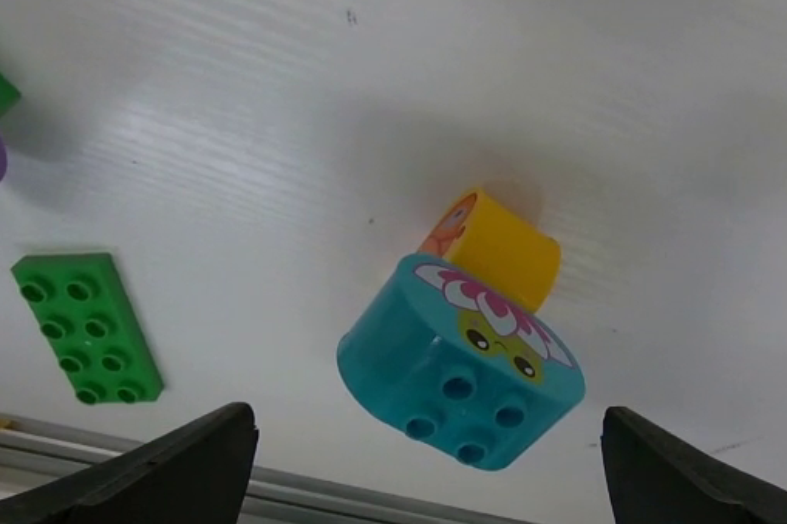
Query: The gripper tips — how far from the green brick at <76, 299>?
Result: 14.3cm
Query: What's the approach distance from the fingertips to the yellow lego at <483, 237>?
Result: 5.4cm
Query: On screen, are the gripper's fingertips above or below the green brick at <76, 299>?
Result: below
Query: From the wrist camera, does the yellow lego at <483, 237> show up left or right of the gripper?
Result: right
